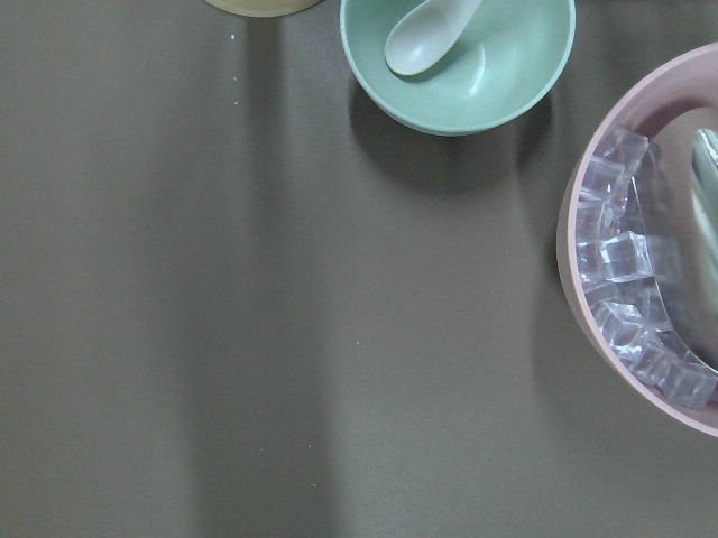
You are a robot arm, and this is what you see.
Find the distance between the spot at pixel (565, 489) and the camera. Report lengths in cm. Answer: 33.5 cm or so.
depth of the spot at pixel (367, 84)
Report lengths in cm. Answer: Approximately 30.4 cm.
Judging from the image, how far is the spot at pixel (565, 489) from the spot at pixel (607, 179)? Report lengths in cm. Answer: Just about 19.8 cm.
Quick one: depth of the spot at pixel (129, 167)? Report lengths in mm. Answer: About 355 mm from the camera.
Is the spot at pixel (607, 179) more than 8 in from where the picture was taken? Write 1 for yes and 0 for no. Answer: 1
